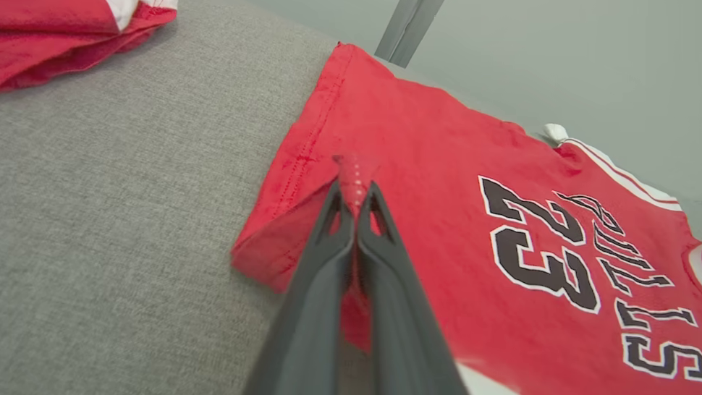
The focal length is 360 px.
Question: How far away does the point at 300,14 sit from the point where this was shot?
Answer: About 0.64 metres.

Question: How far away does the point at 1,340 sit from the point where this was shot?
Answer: About 0.11 metres.

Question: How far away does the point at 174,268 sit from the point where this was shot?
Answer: About 0.14 metres.

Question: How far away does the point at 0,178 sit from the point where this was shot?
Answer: About 0.14 metres.

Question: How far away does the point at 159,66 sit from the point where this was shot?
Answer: About 0.22 metres.

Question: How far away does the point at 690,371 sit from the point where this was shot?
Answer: About 0.22 metres.

